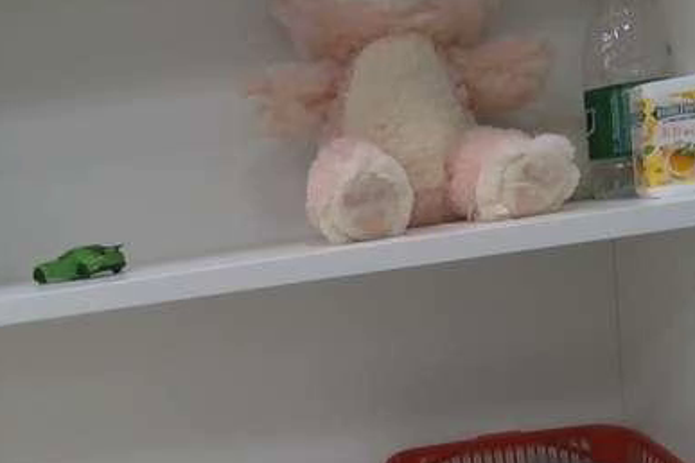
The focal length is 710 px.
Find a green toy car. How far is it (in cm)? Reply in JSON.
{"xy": [87, 261], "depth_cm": 53.8}
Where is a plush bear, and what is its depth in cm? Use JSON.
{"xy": [383, 4], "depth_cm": 55.3}
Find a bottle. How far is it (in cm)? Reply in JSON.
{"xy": [625, 51], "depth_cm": 52.5}
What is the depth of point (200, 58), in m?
0.668
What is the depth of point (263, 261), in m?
0.464
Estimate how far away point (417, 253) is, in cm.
46.2
